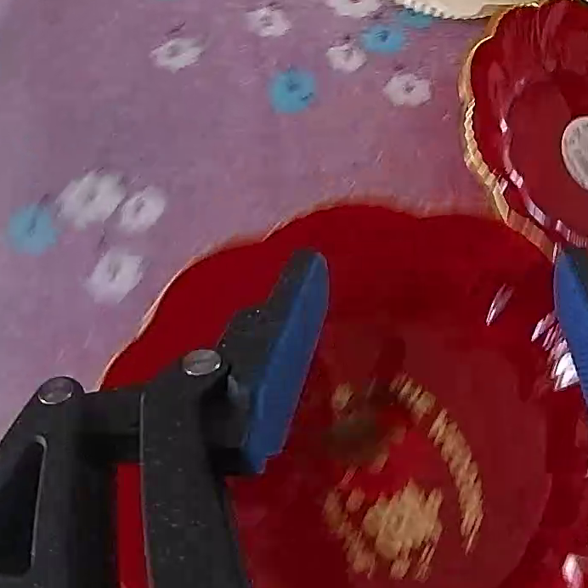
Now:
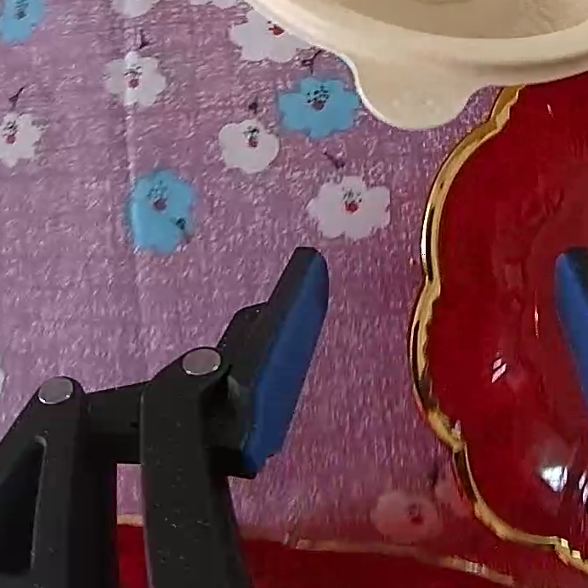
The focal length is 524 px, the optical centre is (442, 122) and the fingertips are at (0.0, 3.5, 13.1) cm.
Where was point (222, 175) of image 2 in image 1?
[331, 72]
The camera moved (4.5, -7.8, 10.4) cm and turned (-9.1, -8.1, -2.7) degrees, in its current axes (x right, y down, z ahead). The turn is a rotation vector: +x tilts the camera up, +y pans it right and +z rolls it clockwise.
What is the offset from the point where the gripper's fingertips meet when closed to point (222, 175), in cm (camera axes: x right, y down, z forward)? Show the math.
In image 1: (331, 72)
Lens distortion: large, but it mostly cancels out here
Corrected for the turn = (331, 72) rotated by (9.1, 8.1, 2.7) degrees = (409, -16)
Disparity in y = -16 - 175 = -191 px
Pixels from centre = -16 - 122 = -138 px
Depth = (focal length * move down - pixels from centre * move ahead) / disparity = (524 * (-7.8) - (-138) * 10.4) / (-191) = (-4087.2 - (-1435.2)) / (-191) = -2652 / (-191) = 13.9 cm
Right of the camera ≈ -6.3 cm
Down from the camera ≈ 1.5 cm
Offset = (right, down, depth) - fingertips = (-6.3, 1.5, 13.9) - (0.0, 3.5, 13.1) = (-6.3, -2.0, 0.8) cm
Is that point where the fingertips would close? no
